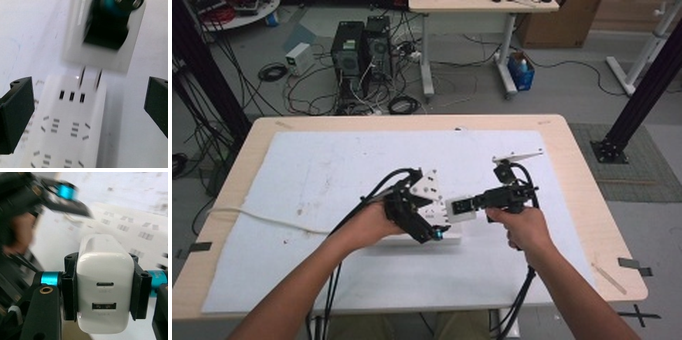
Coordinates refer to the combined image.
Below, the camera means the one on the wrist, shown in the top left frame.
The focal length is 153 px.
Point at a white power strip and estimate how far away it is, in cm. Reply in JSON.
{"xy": [68, 129], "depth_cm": 18.4}
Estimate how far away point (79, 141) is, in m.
0.177
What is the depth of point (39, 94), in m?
0.240
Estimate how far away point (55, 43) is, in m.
0.277
